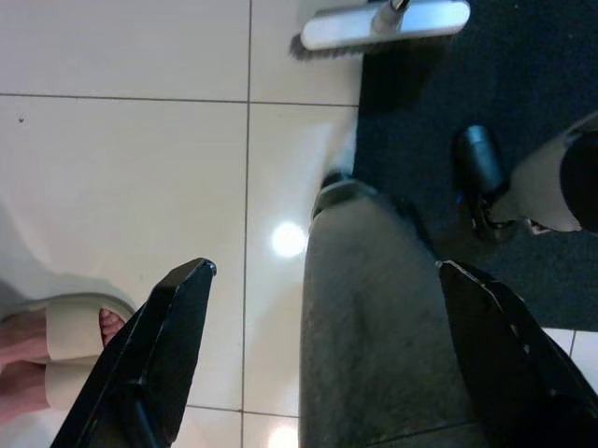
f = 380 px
depth of the point at x=467, y=195 (centimeters) = 58.3
camera-to-point at x=84, y=118 distance (centimeters) = 58.7
farthest of the point at x=509, y=313 and the point at x=48, y=381 = point at x=48, y=381
the point at x=242, y=239 depth (centimeters) = 61.6
measured distance the point at x=467, y=195 to the point at x=84, y=118 (centimeters) = 61.0
the point at x=264, y=157 observed depth (centimeters) = 58.6
